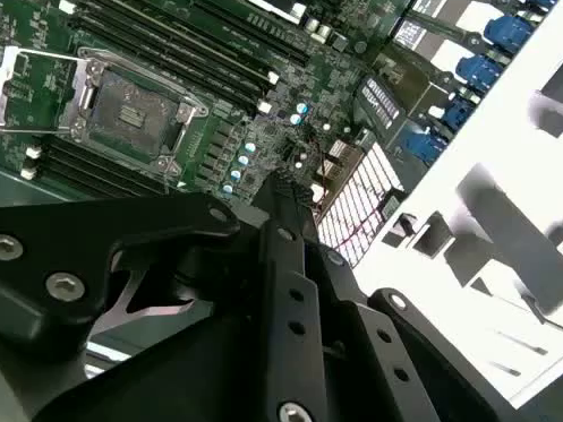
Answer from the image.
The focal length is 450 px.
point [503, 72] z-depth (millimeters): 190
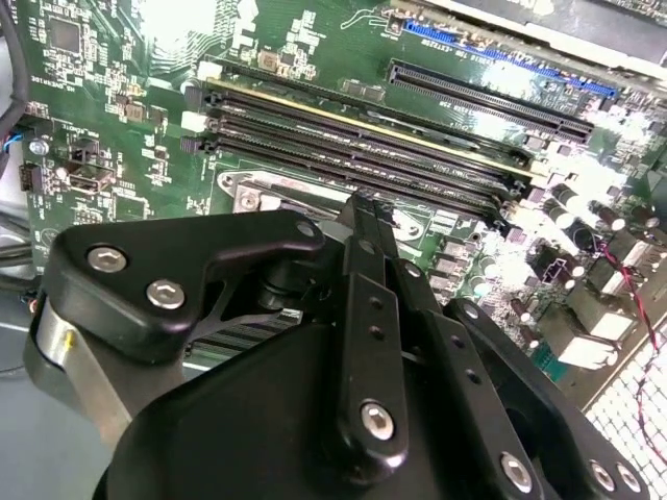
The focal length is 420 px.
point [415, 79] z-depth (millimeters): 164
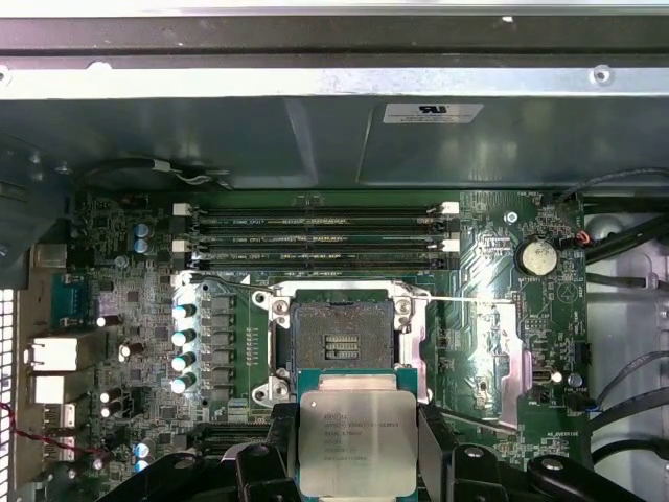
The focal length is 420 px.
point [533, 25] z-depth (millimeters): 92
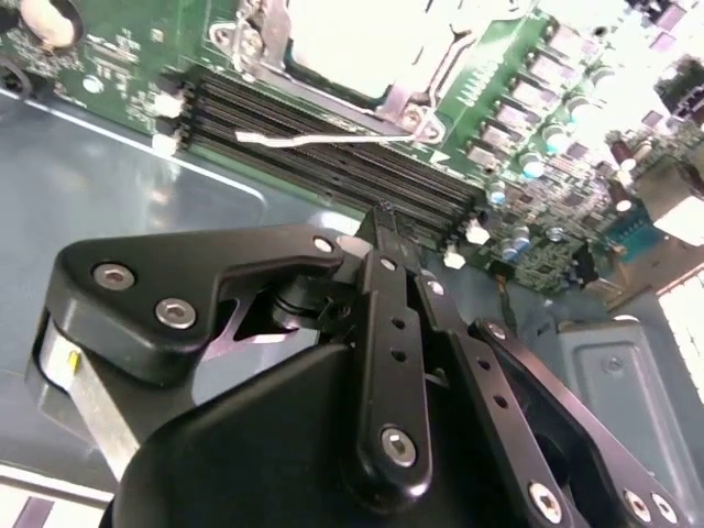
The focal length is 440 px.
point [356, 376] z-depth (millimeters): 76
